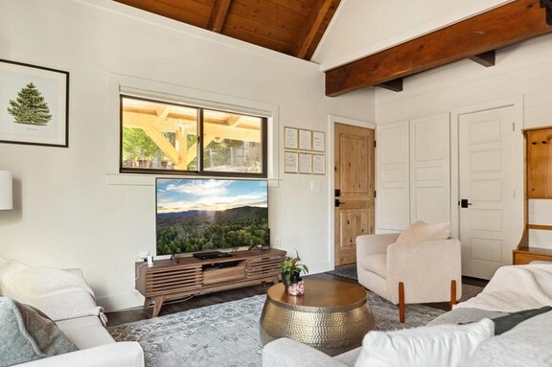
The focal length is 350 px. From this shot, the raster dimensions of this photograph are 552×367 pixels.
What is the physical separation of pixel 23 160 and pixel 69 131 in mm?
417

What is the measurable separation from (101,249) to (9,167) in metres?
0.97

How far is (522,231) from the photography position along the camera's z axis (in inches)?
151

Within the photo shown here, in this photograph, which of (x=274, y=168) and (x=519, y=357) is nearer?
(x=519, y=357)

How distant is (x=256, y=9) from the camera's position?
4.20 meters

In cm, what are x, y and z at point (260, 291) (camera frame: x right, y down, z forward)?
(-17, 117, 378)

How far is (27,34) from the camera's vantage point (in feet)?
9.46

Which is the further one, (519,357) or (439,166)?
(439,166)

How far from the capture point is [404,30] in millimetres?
3955

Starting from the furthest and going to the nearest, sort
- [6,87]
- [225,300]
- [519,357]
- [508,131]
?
[508,131] > [225,300] > [6,87] > [519,357]

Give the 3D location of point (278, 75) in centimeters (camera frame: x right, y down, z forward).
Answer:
(3, -135, 444)

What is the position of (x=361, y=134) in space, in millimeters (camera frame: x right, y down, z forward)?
(1307, -743, 5390)

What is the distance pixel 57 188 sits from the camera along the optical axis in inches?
117

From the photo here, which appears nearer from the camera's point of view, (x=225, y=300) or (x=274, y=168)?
(x=225, y=300)

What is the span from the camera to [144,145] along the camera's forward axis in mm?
3546

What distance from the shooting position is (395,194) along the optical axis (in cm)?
530

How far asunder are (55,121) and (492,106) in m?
4.65

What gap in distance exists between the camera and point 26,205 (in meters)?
2.83

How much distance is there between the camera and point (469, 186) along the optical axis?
14.7 ft

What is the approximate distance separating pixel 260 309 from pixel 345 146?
285 centimetres

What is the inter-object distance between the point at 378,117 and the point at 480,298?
4020 mm

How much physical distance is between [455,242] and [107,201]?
3.07m

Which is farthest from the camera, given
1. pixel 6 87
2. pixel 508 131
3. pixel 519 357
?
pixel 508 131
